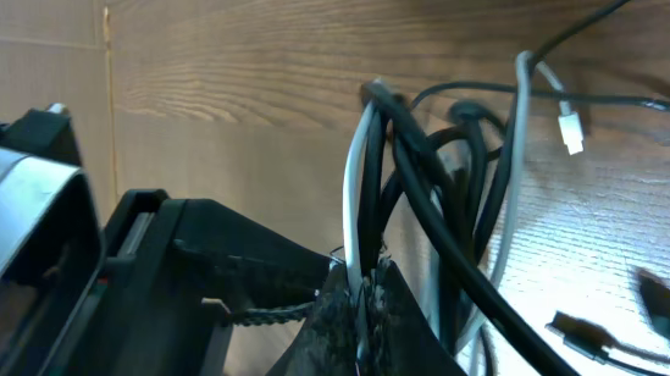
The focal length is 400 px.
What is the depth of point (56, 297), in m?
0.095
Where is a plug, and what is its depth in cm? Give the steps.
Position in the image: (571, 130)
Edges: (567, 114), (577, 152)
Apparent span = sqrt((577 - 567)^2 + (152 - 114)^2) = 39 px
Real span ≈ 2.3 cm
Depth = focal length * real span / apparent span = 400 * 2.3 / 39 = 23.6 cm
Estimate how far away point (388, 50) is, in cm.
32.7
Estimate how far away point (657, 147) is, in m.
0.209
